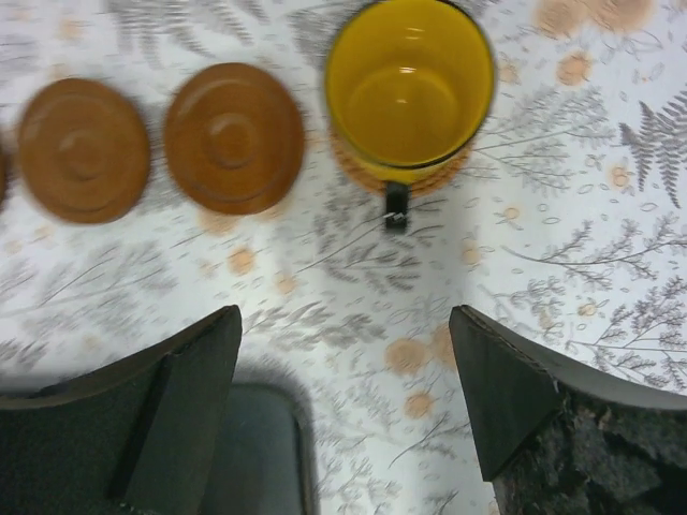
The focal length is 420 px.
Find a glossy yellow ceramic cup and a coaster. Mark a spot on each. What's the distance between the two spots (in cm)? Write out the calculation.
Glossy yellow ceramic cup: pixel (409, 77), depth ~ 28.9 cm
Coaster: pixel (234, 138), depth ~ 30.7 cm
Offset across the image ~ 13.1 cm
Depth offset = 30.7 - 28.9 = 1.8 cm
Straight-line distance = sqrt(offset across the image**2 + depth offset**2) = sqrt(13.1**2 + 1.8**2) = 13.2 cm
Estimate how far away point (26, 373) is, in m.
0.344
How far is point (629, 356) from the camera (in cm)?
30.2
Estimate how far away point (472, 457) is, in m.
0.317
